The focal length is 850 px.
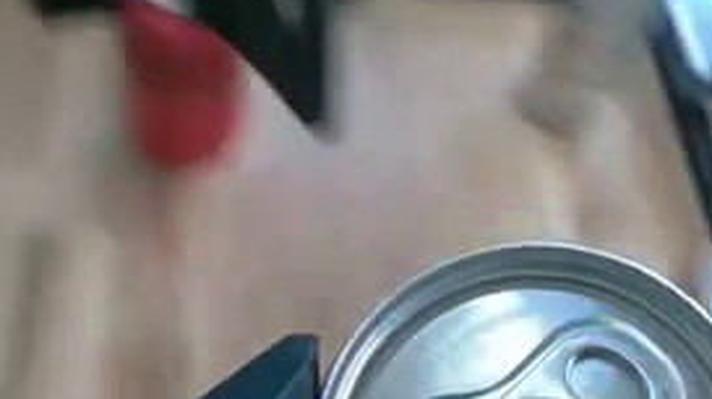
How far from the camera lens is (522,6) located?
0.644m

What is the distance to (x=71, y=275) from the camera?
1.529 ft

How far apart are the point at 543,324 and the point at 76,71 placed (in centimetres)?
49.3

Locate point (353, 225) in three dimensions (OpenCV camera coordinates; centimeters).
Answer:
(0.0, 1.6, 50.6)

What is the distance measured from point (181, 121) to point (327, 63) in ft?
0.518

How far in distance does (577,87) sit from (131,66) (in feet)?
0.873

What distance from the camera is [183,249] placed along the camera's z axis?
1.586 feet

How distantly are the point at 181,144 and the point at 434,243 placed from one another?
154 mm

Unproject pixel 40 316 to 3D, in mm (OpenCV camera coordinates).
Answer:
(-157, 60, 450)

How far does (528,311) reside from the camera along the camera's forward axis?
10.3 centimetres

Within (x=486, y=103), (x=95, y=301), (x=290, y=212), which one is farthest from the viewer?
(x=486, y=103)

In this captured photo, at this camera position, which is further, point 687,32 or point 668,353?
point 687,32

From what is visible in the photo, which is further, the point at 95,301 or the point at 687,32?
the point at 687,32

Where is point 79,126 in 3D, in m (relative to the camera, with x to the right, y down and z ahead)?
(-0.159, -0.042, 0.524)

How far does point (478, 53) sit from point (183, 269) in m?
0.265

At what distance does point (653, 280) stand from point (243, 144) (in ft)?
1.450

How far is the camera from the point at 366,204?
0.516 meters

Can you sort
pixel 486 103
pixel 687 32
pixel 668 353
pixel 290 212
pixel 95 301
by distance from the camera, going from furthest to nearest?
1. pixel 687 32
2. pixel 486 103
3. pixel 290 212
4. pixel 95 301
5. pixel 668 353

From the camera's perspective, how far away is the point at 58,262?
470 millimetres

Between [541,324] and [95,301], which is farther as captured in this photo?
[95,301]

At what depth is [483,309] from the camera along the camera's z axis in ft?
0.340

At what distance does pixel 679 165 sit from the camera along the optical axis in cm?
56.8

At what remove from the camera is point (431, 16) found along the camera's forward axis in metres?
0.621
